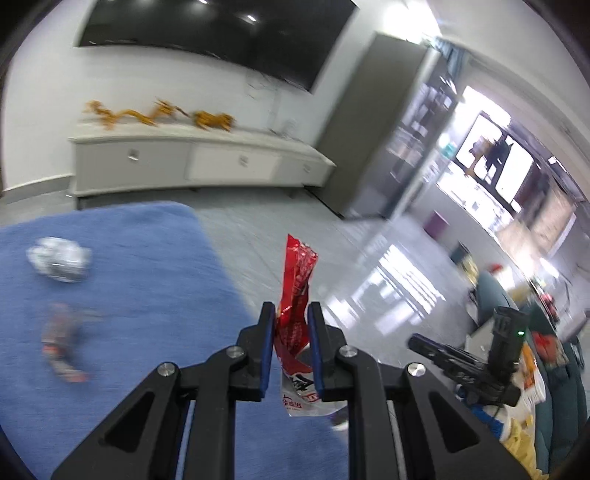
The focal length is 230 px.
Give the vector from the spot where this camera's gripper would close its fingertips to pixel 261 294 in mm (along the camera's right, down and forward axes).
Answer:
(-127, 160, 815)

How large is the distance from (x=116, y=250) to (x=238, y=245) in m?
0.85

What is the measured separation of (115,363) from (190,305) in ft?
0.42

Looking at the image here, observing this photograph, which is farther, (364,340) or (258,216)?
(258,216)

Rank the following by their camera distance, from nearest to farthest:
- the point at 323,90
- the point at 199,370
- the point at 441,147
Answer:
the point at 199,370
the point at 323,90
the point at 441,147

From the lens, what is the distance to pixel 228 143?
3.574ft

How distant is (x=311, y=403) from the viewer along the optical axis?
0.375ft

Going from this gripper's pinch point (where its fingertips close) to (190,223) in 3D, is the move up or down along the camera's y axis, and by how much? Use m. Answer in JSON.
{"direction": "up", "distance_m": 0.079}

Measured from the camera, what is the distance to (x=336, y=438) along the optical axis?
0.658ft

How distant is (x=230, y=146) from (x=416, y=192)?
2.84m

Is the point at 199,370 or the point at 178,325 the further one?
the point at 178,325

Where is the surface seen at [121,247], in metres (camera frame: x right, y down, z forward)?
(-0.255, -0.002, 0.269)

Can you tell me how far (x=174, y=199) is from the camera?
1147 mm

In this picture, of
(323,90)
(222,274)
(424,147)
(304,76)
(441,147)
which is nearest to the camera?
(222,274)

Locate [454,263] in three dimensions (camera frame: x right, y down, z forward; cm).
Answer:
(245.6, 22.3, 277.7)

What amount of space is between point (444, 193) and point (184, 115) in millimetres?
3747

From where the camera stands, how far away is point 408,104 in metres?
1.25

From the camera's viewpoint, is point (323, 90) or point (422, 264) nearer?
point (323, 90)

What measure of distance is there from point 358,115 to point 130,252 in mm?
1839

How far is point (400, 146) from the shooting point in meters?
1.58

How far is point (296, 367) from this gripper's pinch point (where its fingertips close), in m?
0.04

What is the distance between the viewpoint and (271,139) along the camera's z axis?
1.41 m

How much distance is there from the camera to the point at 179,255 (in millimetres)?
315

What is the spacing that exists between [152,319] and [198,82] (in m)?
1.28

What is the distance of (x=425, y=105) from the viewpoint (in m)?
1.35

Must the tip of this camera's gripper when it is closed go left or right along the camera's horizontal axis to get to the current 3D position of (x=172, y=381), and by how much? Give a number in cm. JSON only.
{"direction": "left", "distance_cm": 4.0}

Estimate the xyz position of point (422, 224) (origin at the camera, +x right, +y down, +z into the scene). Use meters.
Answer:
(2.165, -0.405, 3.312)
